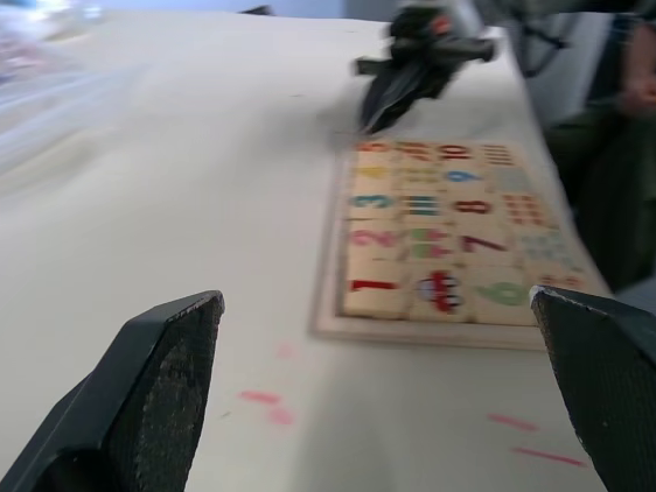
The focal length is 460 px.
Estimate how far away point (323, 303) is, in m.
0.20
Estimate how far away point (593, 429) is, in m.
0.08
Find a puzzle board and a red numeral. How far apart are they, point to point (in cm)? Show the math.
Puzzle board: at (445, 236), depth ~ 23.8 cm
Red numeral: at (468, 241), depth ~ 23.3 cm
Difference across the image ~ 1.1 cm
Depth difference = 23.8 - 23.3 = 0.5 cm
Straight-line distance = sqrt(difference across the image**2 + depth difference**2) = sqrt(1.1**2 + 0.5**2) = 1.2 cm
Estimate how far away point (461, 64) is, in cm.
34.5
